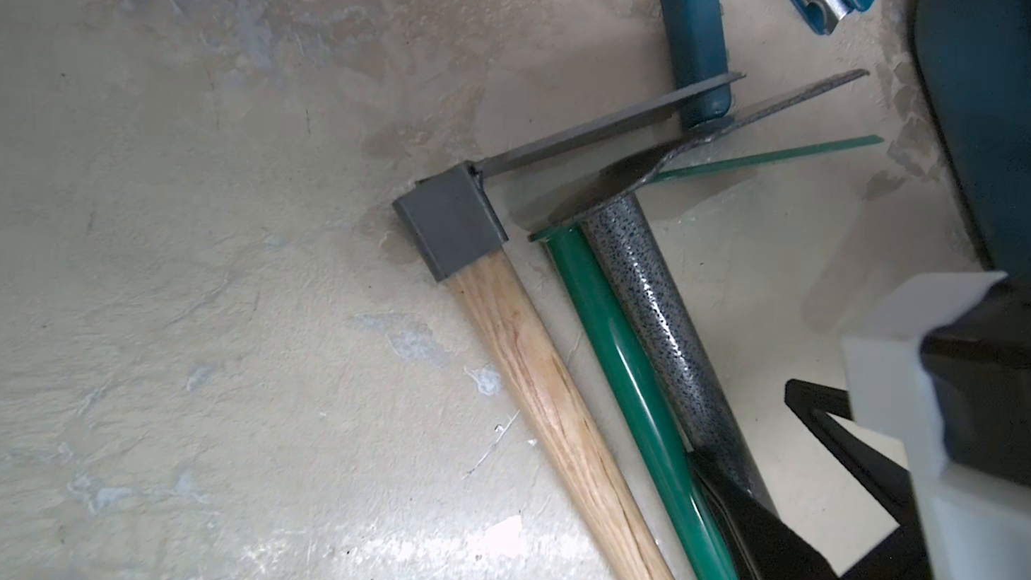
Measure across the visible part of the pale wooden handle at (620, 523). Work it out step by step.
True size ≈ 2.3 cm
Endpoints: (593, 539), (640, 513)
Size in pixels = √((640 - 593)² + (539 - 513)²) = 54 px
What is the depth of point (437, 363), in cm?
19.5
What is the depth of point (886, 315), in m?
0.113
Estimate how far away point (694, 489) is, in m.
0.214
